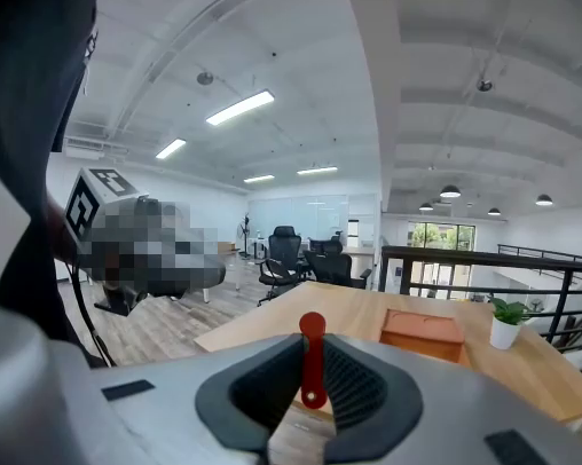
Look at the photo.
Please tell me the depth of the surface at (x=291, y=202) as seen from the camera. 245.3 inches
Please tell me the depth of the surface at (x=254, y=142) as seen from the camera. 189.7 inches
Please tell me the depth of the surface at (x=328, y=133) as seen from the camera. 164.0 inches
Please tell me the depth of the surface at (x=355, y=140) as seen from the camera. 167.8 inches
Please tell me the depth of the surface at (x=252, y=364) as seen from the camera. 2.4 inches
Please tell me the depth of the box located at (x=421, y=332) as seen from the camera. 14.6 inches
